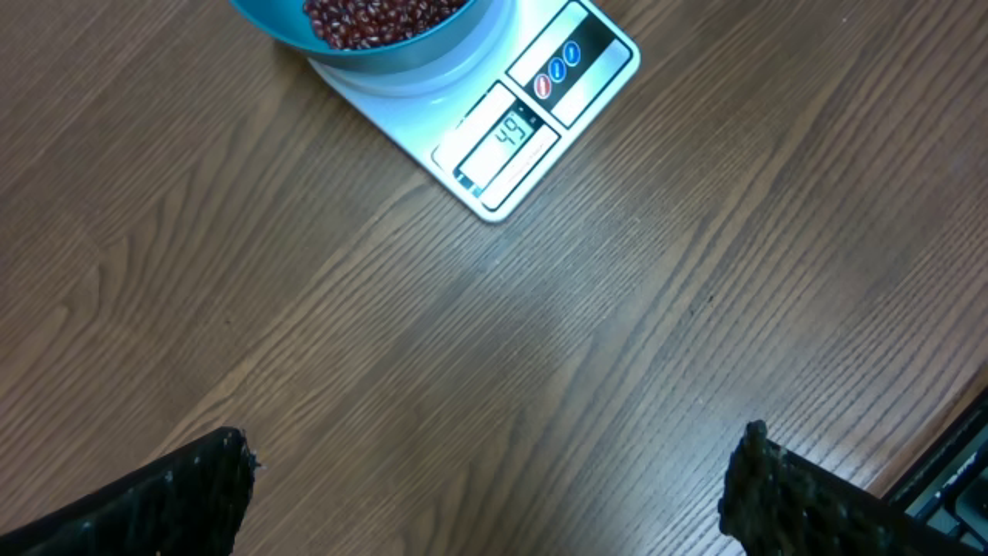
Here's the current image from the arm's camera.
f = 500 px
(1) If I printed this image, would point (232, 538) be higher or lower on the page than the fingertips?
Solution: lower
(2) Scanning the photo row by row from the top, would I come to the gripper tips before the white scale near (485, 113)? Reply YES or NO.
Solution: NO
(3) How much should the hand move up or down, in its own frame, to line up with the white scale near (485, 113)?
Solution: up 2.6 centimeters
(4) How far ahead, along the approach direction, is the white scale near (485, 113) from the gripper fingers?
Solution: 26.8 centimeters
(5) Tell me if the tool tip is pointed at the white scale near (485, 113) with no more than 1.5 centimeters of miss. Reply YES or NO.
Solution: NO
